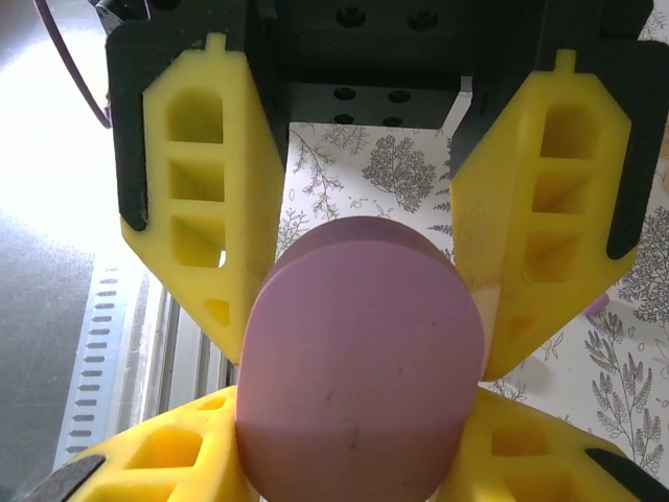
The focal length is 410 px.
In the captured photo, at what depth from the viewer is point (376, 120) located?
12.7 cm

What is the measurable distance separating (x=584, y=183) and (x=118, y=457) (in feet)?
0.305

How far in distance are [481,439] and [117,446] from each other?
0.192ft

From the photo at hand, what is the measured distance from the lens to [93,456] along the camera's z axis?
0.062 m

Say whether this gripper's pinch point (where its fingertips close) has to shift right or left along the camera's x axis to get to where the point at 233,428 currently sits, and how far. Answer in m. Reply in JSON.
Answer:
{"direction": "left", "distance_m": 0.020}

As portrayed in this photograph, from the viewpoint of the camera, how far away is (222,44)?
0.072 meters

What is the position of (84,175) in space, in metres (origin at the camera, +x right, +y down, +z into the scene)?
(-0.253, -0.075, 0.403)

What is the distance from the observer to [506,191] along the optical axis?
0.258ft

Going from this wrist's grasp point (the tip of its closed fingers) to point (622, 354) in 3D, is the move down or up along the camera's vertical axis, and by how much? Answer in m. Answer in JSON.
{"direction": "down", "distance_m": 0.032}

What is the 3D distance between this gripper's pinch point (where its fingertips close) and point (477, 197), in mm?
58

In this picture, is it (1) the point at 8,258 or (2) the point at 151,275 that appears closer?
(2) the point at 151,275

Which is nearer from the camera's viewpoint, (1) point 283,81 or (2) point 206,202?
(2) point 206,202

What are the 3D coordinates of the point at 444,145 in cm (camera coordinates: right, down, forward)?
(9.0, -8.8, 34.1)

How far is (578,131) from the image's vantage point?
0.076 meters

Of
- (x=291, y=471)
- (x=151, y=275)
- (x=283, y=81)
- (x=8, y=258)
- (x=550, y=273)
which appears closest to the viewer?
(x=291, y=471)

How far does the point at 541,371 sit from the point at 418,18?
0.820 ft

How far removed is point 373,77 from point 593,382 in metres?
0.253

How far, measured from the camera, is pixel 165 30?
0.234 ft

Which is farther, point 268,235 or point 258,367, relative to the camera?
point 268,235

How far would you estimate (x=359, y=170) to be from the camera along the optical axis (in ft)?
1.138

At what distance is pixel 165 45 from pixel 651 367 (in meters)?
0.316

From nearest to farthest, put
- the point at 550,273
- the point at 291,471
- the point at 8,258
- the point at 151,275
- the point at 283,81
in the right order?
1. the point at 291,471
2. the point at 550,273
3. the point at 283,81
4. the point at 151,275
5. the point at 8,258

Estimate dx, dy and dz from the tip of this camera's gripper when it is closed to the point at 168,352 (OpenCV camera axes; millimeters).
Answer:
(-134, 45, 226)

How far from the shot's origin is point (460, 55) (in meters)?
0.100

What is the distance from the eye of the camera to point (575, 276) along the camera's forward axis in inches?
3.08

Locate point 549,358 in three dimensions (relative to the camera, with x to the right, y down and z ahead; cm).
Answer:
(14.1, 7.2, 27.0)

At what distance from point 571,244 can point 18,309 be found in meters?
0.440
